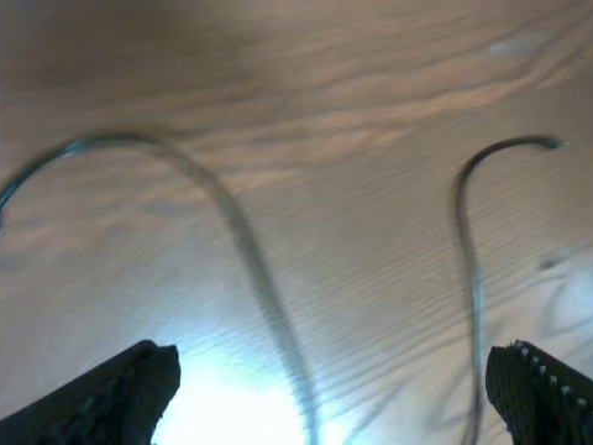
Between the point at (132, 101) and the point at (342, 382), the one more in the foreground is the point at (132, 101).
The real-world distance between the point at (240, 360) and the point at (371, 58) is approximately 23.7 cm.
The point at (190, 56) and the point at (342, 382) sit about 24.6 cm from each other.
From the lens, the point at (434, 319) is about 31.4 cm away.
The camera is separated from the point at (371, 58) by 30.0 cm.
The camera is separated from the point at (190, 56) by 26.3 cm.
